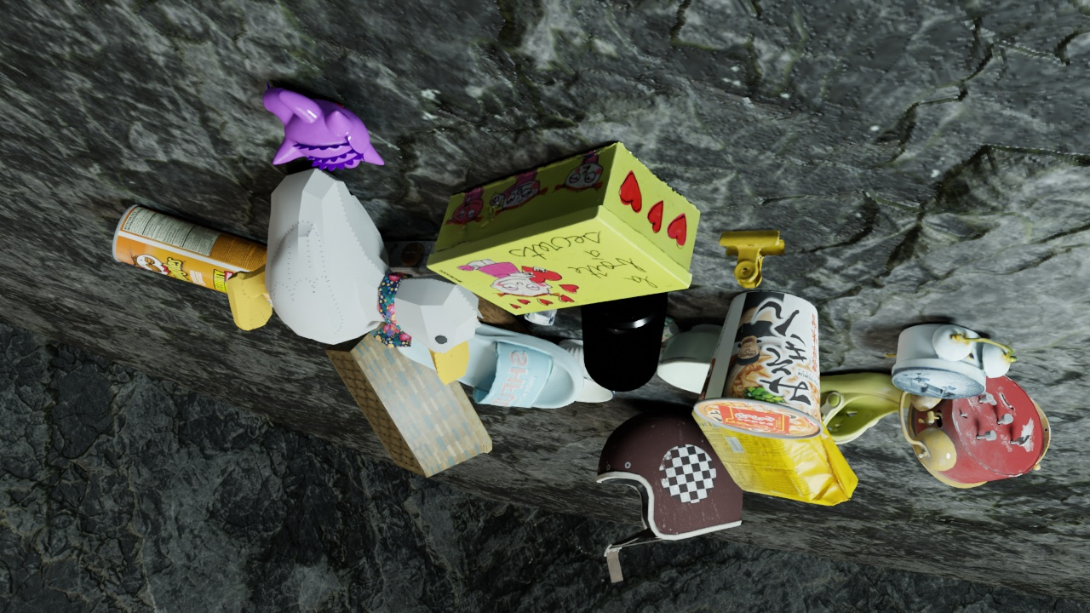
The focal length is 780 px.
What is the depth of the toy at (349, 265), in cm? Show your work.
Opposite edges: (229, 282), (467, 347)
Physical span across the view ≈ 25.5 cm
Span in the image = sqrt((467 - 229)^2 + (347 - 282)^2) = 247 px
Distance = focal length * physical span / span in the image = 780 * 25.5 / 247 = 80.5 cm
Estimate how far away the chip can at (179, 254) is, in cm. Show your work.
Opposite edges: (118, 221), (263, 267)
Physical span across the view ≈ 19.3 cm
Span in the image = sqrt((263 - 118)^2 + (267 - 221)^2) = 152 px
Distance = focal length * physical span / span in the image = 780 * 19.3 / 152 = 99.0 cm
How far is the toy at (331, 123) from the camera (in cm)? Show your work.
Opposite edges: (264, 93), (383, 164)
Physical span across the view ≈ 11.3 cm
Span in the image = sqrt((383 - 264)^2 + (164 - 93)^2) = 139 px
Distance = focal length * physical span / span in the image = 780 * 11.3 / 139 = 63.4 cm
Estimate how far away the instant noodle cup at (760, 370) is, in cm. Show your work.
Opposite edges: (739, 295), (820, 432)
Physical span across the view ≈ 16.0 cm
Span in the image = sqrt((820 - 739)^2 + (432 - 295)^2) = 159 px
Distance = focal length * physical span / span in the image = 780 * 16.0 / 159 = 78.5 cm
